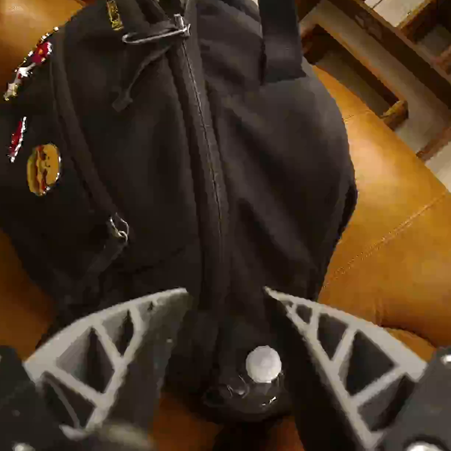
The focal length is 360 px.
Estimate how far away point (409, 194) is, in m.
0.775
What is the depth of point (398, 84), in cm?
175.0
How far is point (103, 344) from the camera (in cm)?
7.9
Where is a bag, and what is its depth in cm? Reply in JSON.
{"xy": [165, 146], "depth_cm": 17.0}
